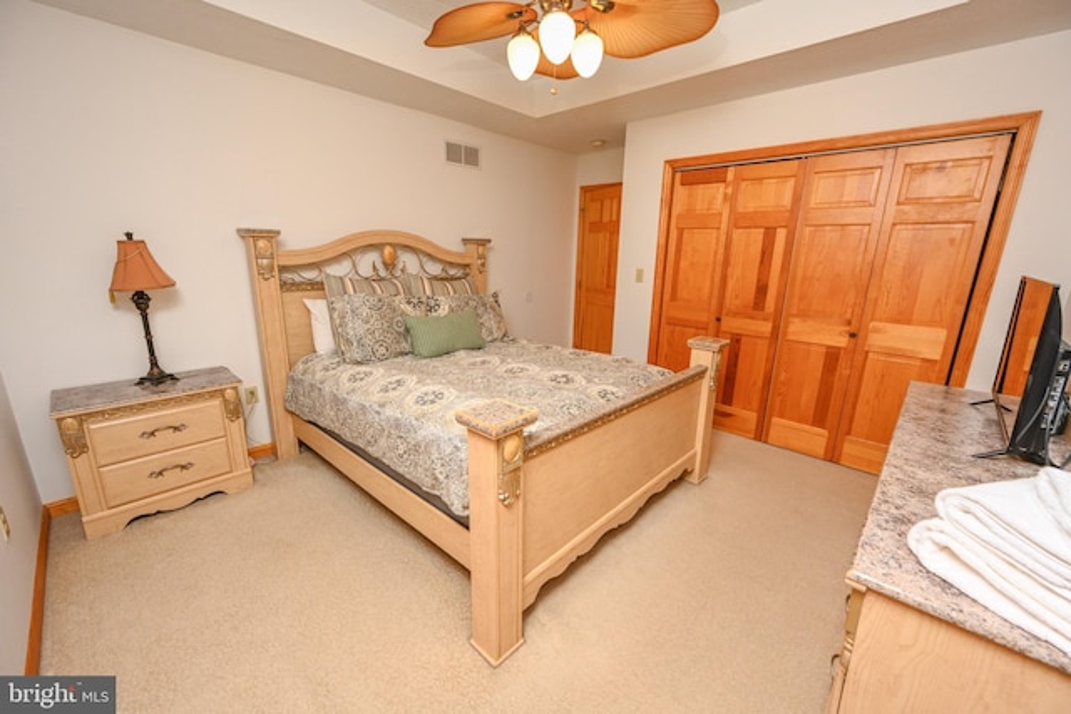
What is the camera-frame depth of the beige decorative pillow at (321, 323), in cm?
277.1
